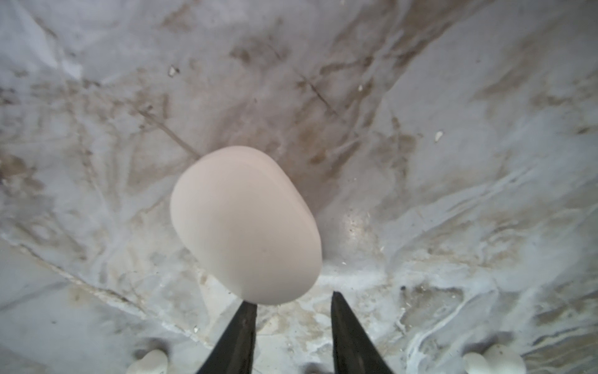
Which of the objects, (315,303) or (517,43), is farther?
(315,303)

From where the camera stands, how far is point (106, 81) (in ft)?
0.255

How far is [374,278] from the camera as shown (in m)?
0.108

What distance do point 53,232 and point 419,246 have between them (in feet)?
0.578

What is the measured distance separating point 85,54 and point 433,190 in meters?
0.144

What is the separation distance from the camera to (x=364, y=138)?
8.4 centimetres

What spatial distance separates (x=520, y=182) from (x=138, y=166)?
16.3cm

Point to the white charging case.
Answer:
(246, 227)

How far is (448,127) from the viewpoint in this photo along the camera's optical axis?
0.269 ft

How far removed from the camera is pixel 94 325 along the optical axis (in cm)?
12.2

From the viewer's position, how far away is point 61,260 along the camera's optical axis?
106mm

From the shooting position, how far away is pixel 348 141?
3.32 inches

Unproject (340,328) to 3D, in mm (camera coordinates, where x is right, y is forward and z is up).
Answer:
(17, 76, -49)

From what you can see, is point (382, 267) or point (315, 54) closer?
point (315, 54)

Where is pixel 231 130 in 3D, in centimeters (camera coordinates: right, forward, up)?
(-2.5, 8.3, 2.0)

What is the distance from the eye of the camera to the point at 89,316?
4.70 inches

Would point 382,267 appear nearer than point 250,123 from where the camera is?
No

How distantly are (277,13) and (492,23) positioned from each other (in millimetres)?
73
